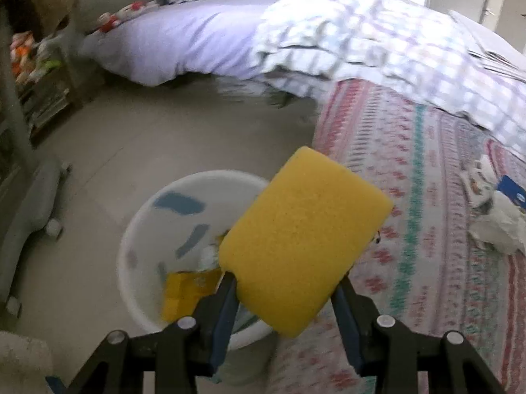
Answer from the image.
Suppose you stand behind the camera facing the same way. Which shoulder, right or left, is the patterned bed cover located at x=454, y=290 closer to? Right
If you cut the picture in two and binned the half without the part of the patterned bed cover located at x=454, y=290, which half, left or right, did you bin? Left
